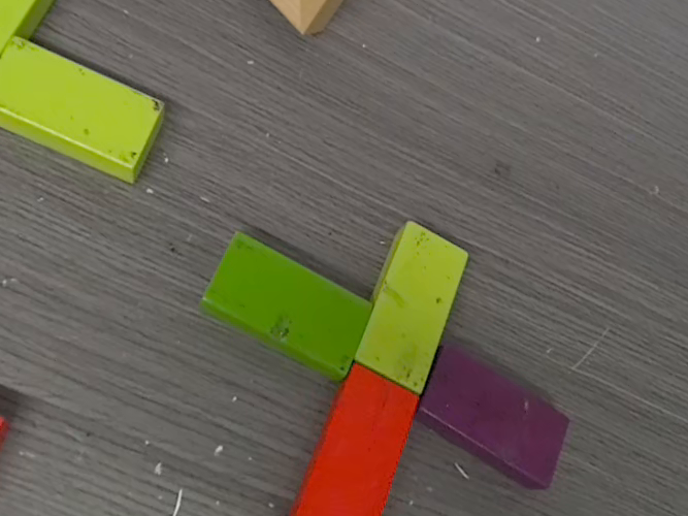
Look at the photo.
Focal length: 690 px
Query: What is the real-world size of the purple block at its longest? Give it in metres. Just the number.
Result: 0.06
